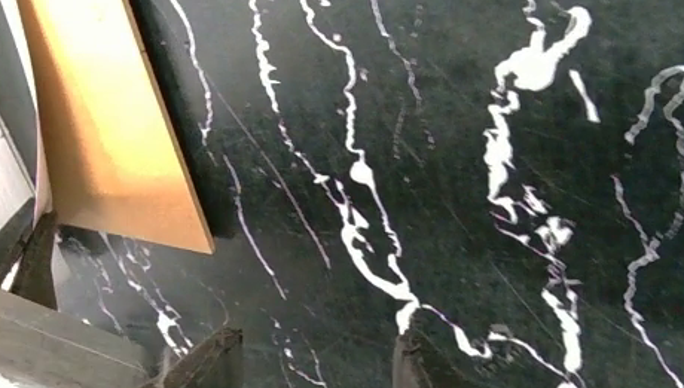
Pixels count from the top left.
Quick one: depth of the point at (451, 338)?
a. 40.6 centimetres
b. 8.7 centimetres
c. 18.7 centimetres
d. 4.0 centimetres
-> c.
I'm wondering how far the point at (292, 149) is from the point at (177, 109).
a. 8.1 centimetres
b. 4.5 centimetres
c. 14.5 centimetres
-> b.
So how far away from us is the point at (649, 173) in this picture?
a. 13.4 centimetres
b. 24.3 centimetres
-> a.
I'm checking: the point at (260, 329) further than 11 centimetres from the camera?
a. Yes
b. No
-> a.
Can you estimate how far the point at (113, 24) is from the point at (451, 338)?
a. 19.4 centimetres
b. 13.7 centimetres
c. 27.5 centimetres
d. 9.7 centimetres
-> b.
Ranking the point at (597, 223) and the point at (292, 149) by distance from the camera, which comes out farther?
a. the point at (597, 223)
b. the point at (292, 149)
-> b.
